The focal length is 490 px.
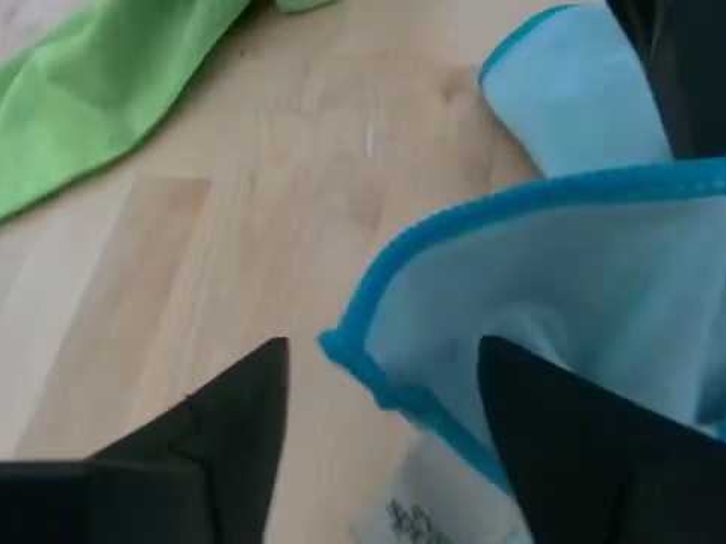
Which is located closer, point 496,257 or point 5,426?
point 496,257

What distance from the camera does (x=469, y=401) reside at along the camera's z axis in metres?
0.112

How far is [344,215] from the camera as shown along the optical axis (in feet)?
0.757

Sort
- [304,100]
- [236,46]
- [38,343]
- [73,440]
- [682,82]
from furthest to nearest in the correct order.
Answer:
1. [236,46]
2. [304,100]
3. [38,343]
4. [73,440]
5. [682,82]

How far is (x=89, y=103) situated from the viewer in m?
0.276

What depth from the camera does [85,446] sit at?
0.664 ft

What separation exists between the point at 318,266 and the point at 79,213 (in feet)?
0.476

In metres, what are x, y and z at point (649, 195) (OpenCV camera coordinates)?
(0.048, -0.013, 0.084)

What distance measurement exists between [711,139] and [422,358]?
0.217ft

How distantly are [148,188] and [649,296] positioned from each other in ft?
0.801

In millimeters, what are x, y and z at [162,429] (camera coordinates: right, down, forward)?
(-27, 21, 63)

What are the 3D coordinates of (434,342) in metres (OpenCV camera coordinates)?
(0.015, 0.015, 0.107)

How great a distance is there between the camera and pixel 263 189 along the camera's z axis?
9.69 inches

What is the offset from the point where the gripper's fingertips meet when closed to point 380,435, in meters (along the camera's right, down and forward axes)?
(0.001, 0.042, 0.075)

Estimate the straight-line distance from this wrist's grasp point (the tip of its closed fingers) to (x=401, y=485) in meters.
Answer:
0.088

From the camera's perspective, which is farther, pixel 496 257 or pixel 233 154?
pixel 233 154

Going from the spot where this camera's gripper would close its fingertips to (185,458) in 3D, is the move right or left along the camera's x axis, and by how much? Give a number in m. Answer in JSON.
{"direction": "left", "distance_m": 0.026}

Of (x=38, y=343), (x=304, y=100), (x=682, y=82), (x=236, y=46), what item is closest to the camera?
(x=682, y=82)

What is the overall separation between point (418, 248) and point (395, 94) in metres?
0.182

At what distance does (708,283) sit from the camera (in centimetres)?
8.8

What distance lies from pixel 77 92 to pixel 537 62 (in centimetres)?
25.0

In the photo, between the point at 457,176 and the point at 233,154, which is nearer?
the point at 457,176

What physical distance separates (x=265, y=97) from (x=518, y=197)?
0.220 meters

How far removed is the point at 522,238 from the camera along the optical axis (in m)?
0.094

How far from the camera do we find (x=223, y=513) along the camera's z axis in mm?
63

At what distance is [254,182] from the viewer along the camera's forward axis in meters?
0.249

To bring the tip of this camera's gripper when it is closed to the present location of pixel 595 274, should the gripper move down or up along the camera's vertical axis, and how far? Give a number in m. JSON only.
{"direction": "up", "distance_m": 0.019}
